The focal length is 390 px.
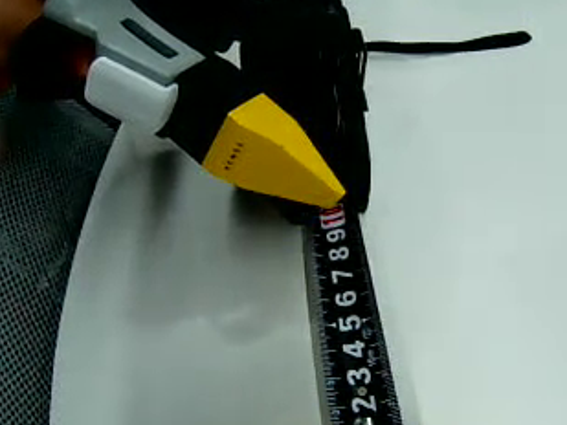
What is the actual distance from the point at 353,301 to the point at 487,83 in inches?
6.77

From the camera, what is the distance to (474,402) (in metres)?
0.112

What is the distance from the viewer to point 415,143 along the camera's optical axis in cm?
19.4

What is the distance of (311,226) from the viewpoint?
0.168 meters

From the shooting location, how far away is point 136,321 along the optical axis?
0.174 metres

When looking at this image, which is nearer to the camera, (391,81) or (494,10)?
(391,81)

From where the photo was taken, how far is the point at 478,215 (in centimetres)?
15.6

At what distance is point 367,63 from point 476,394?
0.724ft

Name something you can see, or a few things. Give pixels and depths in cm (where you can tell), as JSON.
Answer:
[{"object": "case", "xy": [325, 54]}, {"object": "numbered blade", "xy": [347, 330], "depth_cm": 12.3}]

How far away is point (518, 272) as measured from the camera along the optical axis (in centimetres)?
13.4

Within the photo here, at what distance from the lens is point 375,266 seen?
0.159 metres

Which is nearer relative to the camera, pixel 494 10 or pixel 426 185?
pixel 426 185

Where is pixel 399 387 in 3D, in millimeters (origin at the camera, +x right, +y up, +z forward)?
(40, -63, 125)

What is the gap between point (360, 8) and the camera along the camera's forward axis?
0.319 metres

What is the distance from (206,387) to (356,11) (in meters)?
0.319

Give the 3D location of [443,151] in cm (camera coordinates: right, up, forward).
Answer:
(8.0, 3.3, 18.5)

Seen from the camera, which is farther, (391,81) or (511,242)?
(391,81)

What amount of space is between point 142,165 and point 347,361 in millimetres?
189
